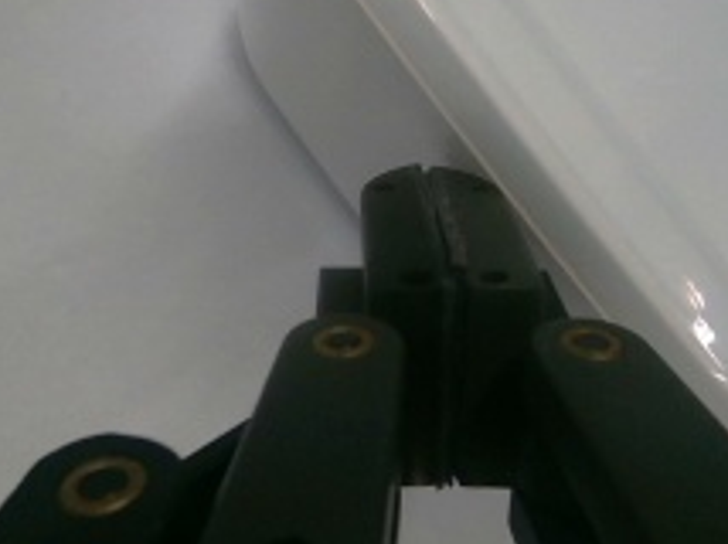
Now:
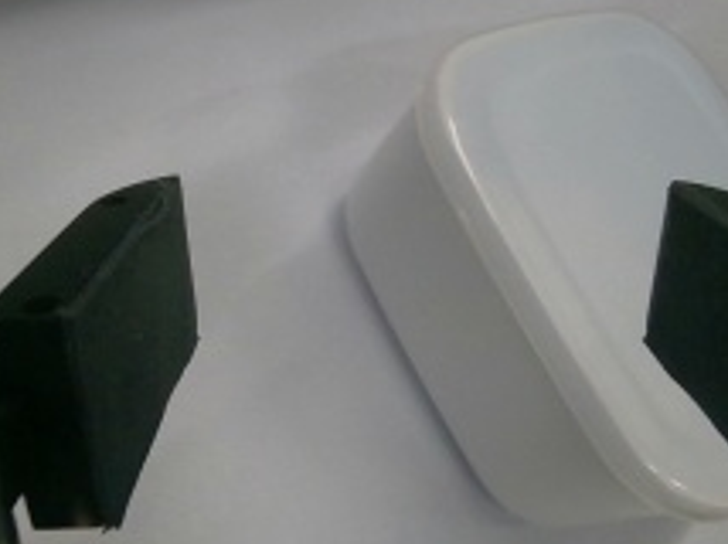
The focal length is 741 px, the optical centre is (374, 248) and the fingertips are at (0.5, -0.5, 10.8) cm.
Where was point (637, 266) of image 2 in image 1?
[693, 49]
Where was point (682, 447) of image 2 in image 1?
out of view
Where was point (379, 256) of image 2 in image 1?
[291, 88]
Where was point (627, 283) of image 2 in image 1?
[683, 76]
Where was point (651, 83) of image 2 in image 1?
out of view
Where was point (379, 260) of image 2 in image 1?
[295, 94]
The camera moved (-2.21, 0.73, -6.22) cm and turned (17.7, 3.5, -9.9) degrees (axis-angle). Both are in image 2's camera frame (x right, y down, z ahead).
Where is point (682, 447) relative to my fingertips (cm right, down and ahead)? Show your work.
Match in image 1: out of view, so can't triangulate
Depth ≈ 15.2 cm
Right of the camera = (x - centre x) · depth / focal length = (682 - 374) · 15.2 / 741 = 6.3 cm
Down from the camera = (y - centre y) · depth / focal length = (447 - 248) · 15.2 / 741 = 4.1 cm
Offset = (right, down, depth) - fingertips = (6.3, 4.1, 15.2) - (0.5, -0.5, 10.8) = (5.8, 4.6, 4.4) cm
If I closed now, would that point be between the fingertips? no
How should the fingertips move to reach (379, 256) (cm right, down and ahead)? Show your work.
Match in image 1: (291, 88)
Lens distortion: small
With the camera's turn undone = (291, 88) rotated by (-17.7, -3.5, 9.9) degrees = (256, 303)
Shift in x = 256 - 379 = -123 px
Pixels from centre = 256 - 374 = -118 px
Depth = (focal length · move right - pixels from centre · move ahead) / shift = (741 · (-2.21) - (-118) · (-6.22)) / (-123) = (-1637.61 - 733.96) / (-123) = -2371.57 / (-123) = 19.3 cm
Right of the camera = (x - centre x) · depth / focal length = (379 - 374) · 19.3 / 741 = 0.1 cm
Down from the camera = (y - centre y) · depth / focal length = (256 - 248) · 19.3 / 741 = 0.2 cm
Offset = (right, down, depth) - fingertips = (0.1, 0.2, 19.3) - (0.5, -0.5, 10.8) = (-0.4, 0.7, 8.5) cm
If I closed now, would that point be between the fingertips? no
